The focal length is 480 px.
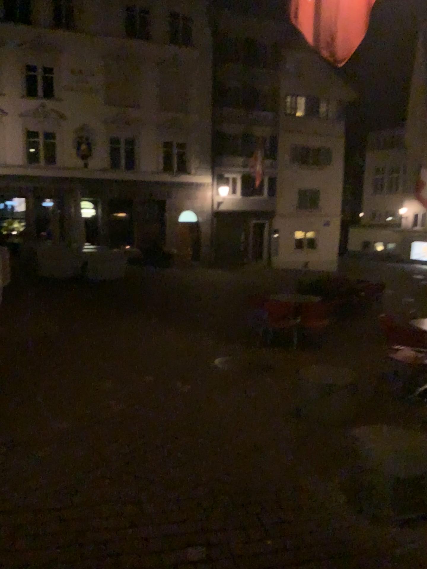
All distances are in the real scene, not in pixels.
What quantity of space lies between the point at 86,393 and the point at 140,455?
4.33 feet

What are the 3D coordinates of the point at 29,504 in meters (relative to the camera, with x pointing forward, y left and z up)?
(2.63, 1.01, -1.25)

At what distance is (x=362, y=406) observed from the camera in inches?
170

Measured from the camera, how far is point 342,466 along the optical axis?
10.7 feet

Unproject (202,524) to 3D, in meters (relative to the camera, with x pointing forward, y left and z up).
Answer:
(2.57, 0.05, -1.32)

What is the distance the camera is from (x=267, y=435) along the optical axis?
3.78m

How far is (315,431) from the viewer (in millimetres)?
3863

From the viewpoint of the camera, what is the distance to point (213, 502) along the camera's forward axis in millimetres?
2781

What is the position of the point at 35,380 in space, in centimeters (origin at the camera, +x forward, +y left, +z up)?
(463, 172, -99)

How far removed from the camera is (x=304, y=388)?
493 centimetres

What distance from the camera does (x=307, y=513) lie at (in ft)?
8.95

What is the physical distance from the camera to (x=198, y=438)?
3637 millimetres

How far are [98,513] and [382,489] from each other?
1590 mm

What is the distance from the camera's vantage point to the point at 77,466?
306cm
